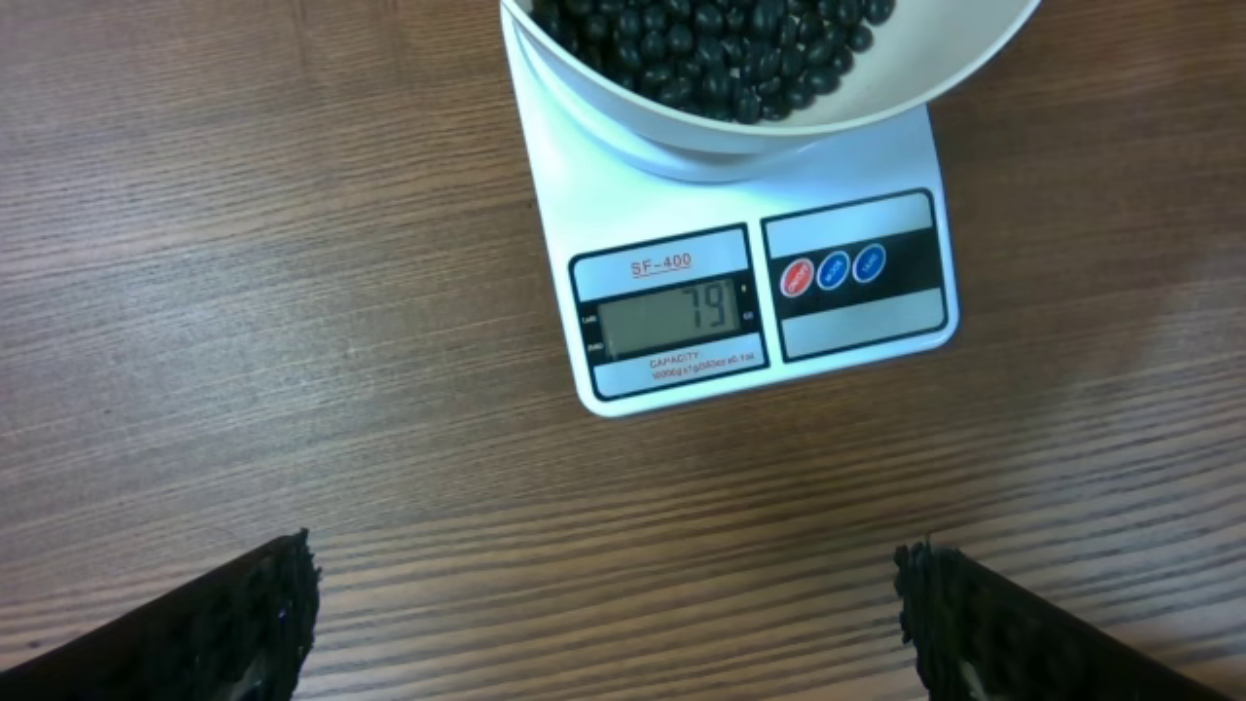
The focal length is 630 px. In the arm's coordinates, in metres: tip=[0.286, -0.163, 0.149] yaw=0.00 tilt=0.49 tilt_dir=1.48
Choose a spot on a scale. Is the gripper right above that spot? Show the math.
Scale: at (855, 335)
Where the gripper would land: (604, 448)
Offset right in the image ≈ 0.096 m
Offset up in the image ≈ 0.045 m
Image right, in the arm's axes = (cos(yaw), sin(yaw)) = (cos(0.00), sin(0.00)) = (1.000, 0.000)
Image up, in the arm's axes = (-sin(yaw), cos(yaw)) = (0.000, 1.000)
Move = offset right · image right + offset up · image up = 0.096 · (1.000, 0.000) + 0.045 · (0.000, 1.000) = (0.096, 0.045) m
Target = tip + move = (0.286, -0.163) + (0.096, 0.045) = (0.382, -0.118) m
Distance to move = √(0.096² + 0.045²) = 0.106 m
Lined up (within 0.02 m)? 0.106 ≥ 0.02, so no
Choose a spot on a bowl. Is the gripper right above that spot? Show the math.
Bowl: at (956, 78)
Where the gripper would land: (604, 448)
Offset right in the image ≈ 0.084 m
Offset up in the image ≈ 0.103 m
Image right, in the arm's axes = (cos(yaw), sin(yaw)) = (cos(0.00), sin(0.00)) = (1.000, 0.000)
Image up, in the arm's axes = (-sin(yaw), cos(yaw)) = (0.000, 1.000)
Move = offset right · image right + offset up · image up = 0.084 · (1.000, 0.000) + 0.103 · (0.000, 1.000) = (0.084, 0.103) m
Target = tip + move = (0.286, -0.163) + (0.084, 0.103) = (0.370, -0.060) m
Distance to move = √(0.084² + 0.103²) = 0.133 m
Lined up (within 0.02 m)? 0.133 ≥ 0.02, so no
